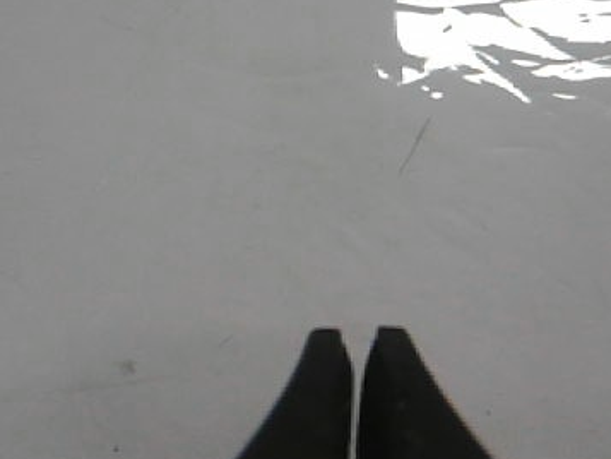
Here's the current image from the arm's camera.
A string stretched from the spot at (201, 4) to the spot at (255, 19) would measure 1.7 cm.
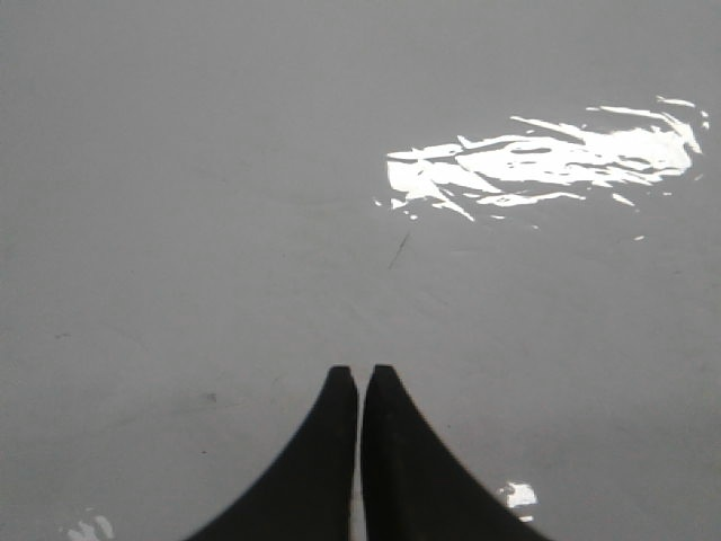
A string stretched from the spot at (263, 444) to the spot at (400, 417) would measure 12.1 cm.
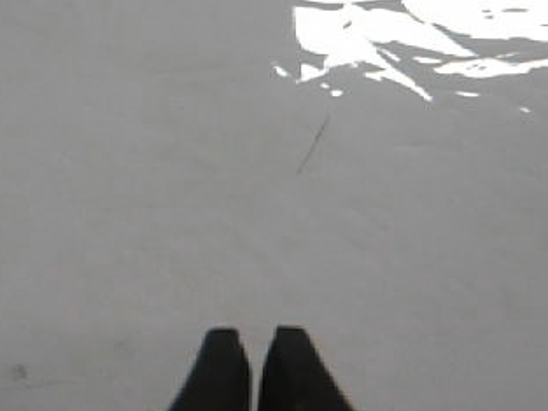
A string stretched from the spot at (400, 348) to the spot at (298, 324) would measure 2.4 cm.
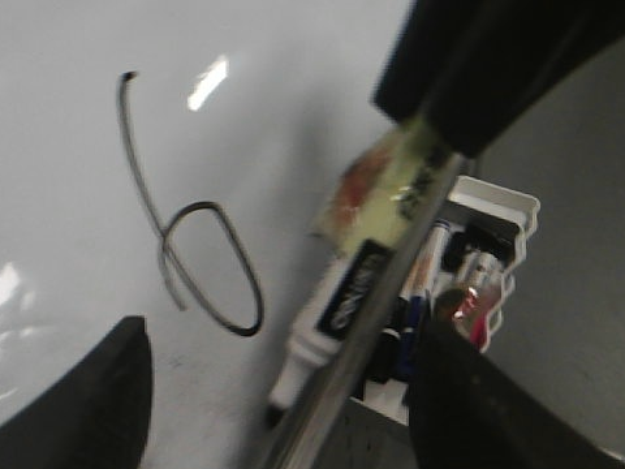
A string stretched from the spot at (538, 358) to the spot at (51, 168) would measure 113.6 cm.
